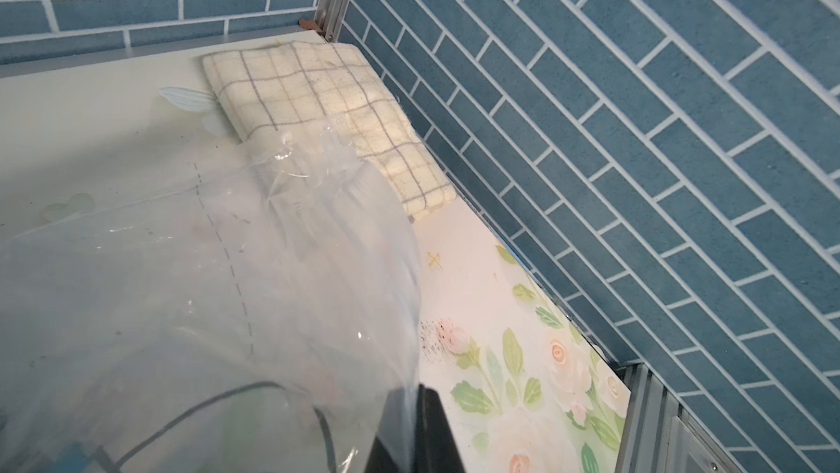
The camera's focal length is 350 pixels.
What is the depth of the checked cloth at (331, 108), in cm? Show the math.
Real size ≈ 27.5 cm
Edges: (216, 55), (429, 153)
Apparent size = √((429 - 216)² + (153 - 55)²) = 234 px
Distance = focal length · real size / apparent size = 350 · 27.5 / 234 = 41.1 cm
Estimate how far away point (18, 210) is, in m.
0.281
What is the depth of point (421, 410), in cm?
8.3
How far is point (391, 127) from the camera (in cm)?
45.0
